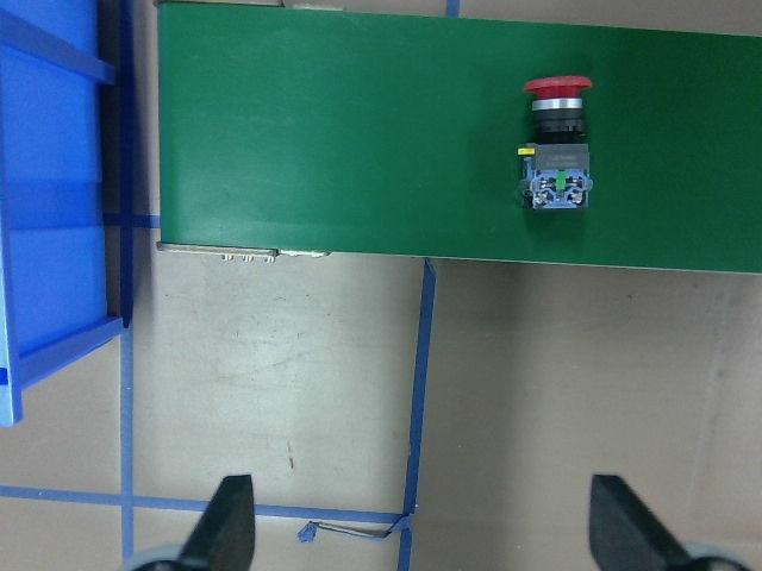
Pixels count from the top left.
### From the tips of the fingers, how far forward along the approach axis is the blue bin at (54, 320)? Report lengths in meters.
0.203m

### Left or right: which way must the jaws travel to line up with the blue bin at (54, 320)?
left

